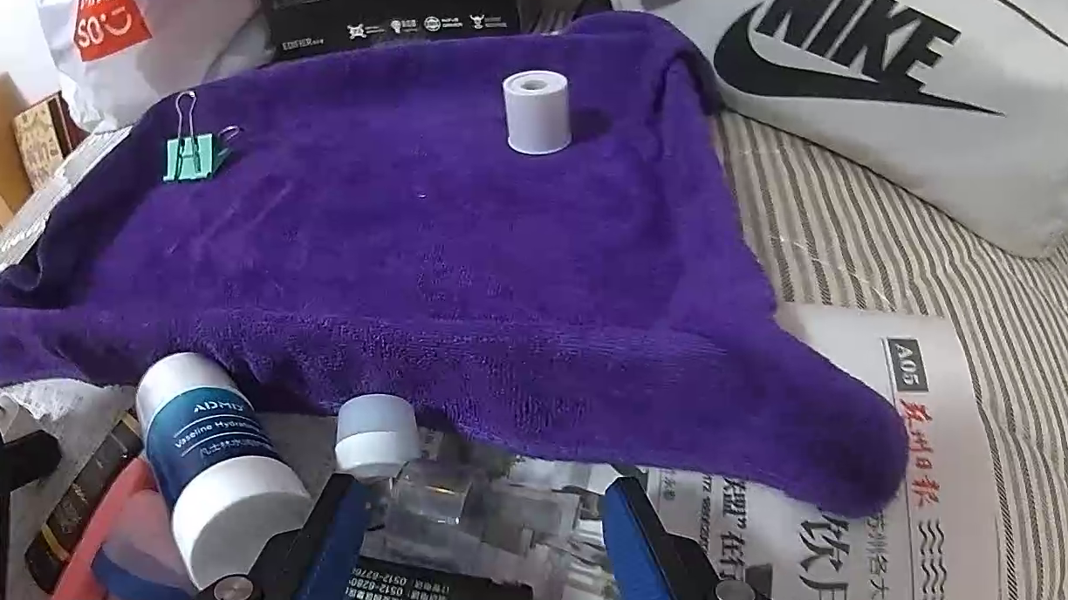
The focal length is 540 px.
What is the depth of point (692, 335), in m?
0.12
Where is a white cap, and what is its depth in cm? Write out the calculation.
Location: (378, 435)
Endpoints: (377, 394), (377, 479)
Apparent size = 479 − 394 = 85 px
True size ≈ 2.3 cm
Distance from the camera = focal length × true size ÷ apparent size = 540 × 2.3 ÷ 85 = 14.6 cm
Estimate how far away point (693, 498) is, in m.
0.13
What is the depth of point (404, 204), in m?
0.22
